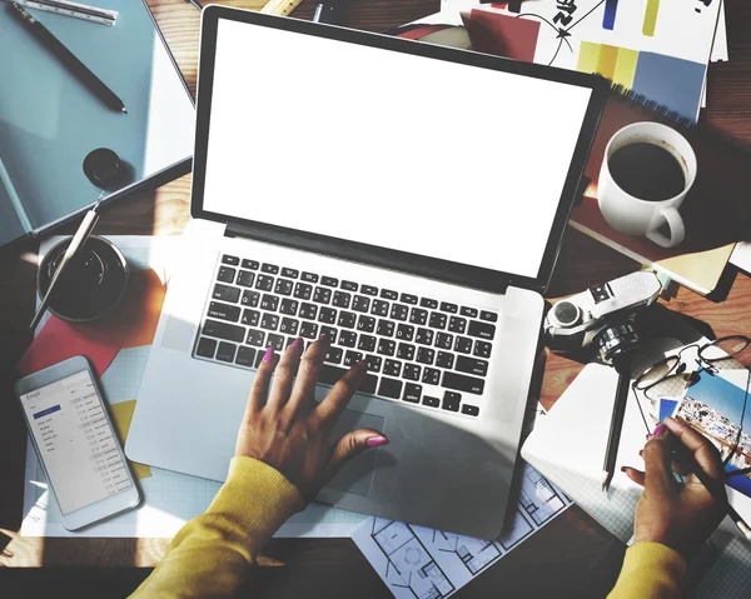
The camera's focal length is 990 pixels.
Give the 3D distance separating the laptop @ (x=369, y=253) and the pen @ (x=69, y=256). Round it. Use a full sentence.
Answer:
Measured in 3D, the distance from the laptop @ (x=369, y=253) to the pen @ (x=69, y=256) is 11 inches.
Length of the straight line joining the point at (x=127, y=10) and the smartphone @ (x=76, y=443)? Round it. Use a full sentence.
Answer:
As the crow flies, the point at (x=127, y=10) to the smartphone @ (x=76, y=443) is 17 inches.
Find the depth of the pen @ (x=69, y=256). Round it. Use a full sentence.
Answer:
The pen @ (x=69, y=256) appears at a camera distance of 36 inches.
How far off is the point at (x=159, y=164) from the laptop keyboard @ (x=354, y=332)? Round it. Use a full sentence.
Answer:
Going straight from the laptop keyboard @ (x=354, y=332) to the point at (x=159, y=164) covers 10 inches.
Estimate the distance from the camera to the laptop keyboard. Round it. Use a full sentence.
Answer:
The laptop keyboard lies at roughly 36 inches from the camera.
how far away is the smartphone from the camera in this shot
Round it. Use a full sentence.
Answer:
The distance between the lens and the smartphone is 36 inches.
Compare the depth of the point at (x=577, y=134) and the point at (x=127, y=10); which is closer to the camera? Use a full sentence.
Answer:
Of the two, the point at (x=577, y=134) and the point at (x=127, y=10), the one nearest the camera is the point at (x=577, y=134).
